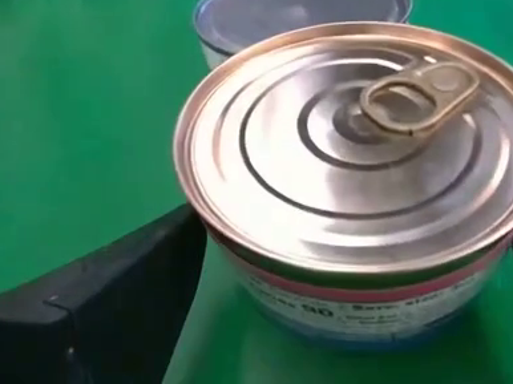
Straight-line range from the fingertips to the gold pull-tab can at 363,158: 0.026 m.
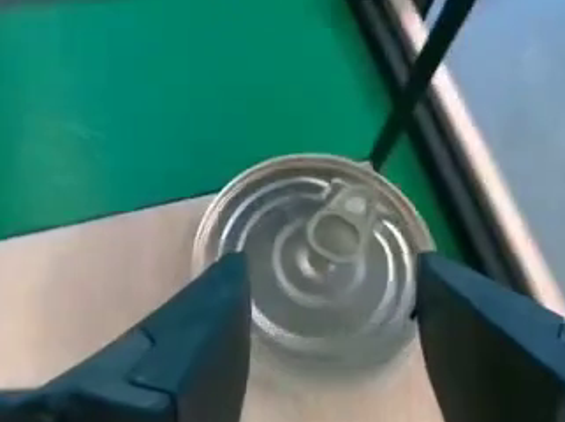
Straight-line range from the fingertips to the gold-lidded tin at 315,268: 0.098 m.
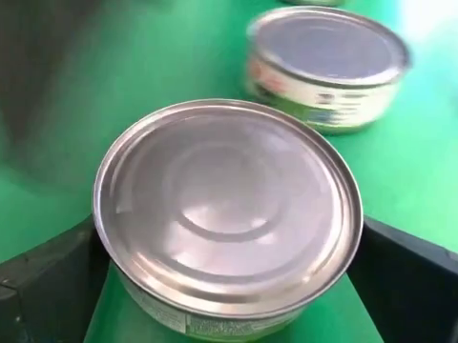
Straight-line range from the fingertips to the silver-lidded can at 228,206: 0.016 m.
